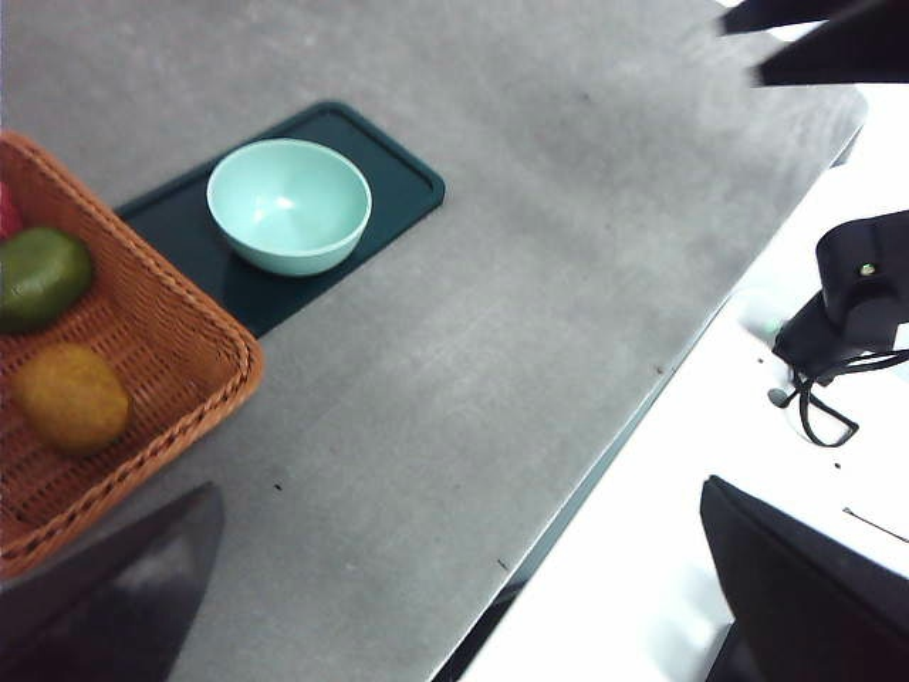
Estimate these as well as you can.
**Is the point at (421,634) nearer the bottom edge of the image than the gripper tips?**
yes

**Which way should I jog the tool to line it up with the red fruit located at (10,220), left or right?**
left

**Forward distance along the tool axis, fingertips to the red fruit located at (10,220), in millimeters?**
approx. 329 millimeters

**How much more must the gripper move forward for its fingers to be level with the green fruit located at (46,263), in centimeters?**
approx. 30.5 centimeters

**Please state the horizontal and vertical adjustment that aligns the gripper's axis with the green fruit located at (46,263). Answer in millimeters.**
272 millimeters left, 28 millimeters down

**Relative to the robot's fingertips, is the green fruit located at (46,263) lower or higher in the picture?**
higher

